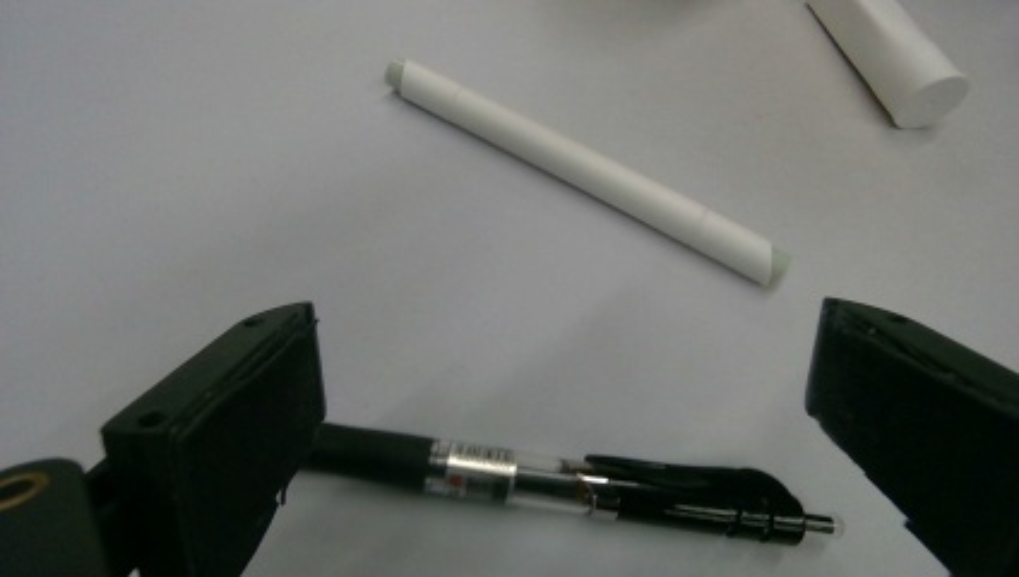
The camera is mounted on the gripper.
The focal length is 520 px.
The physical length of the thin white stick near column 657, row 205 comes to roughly 143 mm.
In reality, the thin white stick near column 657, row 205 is 12 mm wide.
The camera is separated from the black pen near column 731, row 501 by 116 mm.
